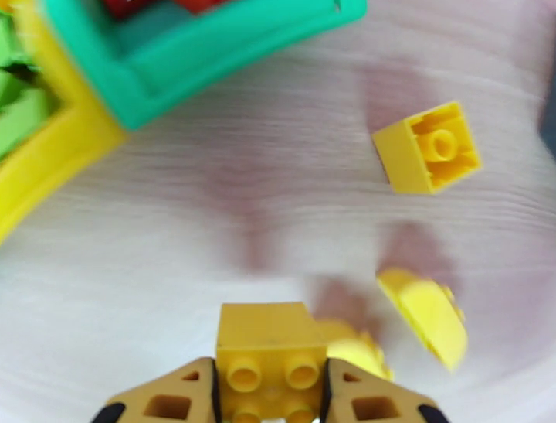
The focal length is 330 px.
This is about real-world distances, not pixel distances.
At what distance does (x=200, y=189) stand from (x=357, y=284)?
0.093 m

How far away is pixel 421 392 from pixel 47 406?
0.867 ft

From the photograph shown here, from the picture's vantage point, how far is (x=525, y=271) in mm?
176

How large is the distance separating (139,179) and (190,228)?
3.6cm

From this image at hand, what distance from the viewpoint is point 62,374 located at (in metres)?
0.152

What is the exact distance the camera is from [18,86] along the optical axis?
119mm

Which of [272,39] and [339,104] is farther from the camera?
[339,104]

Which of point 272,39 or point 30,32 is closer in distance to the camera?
point 30,32

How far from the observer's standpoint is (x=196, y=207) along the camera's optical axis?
154 millimetres

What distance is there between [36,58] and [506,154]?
0.251m

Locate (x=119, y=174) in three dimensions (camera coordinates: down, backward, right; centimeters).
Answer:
(-1.9, -14.9, -8.0)

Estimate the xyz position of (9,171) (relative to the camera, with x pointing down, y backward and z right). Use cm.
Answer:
(-1.8, -10.1, -11.5)

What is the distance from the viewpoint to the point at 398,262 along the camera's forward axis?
165mm

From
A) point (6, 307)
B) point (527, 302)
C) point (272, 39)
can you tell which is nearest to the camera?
point (272, 39)

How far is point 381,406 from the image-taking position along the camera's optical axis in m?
0.064

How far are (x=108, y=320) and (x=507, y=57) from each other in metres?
0.311

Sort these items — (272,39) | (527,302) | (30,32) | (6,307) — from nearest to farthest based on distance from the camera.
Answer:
(30,32) → (272,39) → (6,307) → (527,302)

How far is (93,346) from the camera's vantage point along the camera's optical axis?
15.3 centimetres

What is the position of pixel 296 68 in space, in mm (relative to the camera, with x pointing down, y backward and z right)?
(-72, -154, 10)

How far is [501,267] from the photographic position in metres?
0.173

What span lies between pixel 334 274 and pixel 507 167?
136 millimetres

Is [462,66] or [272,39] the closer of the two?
[272,39]

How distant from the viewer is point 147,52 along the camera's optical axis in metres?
0.101
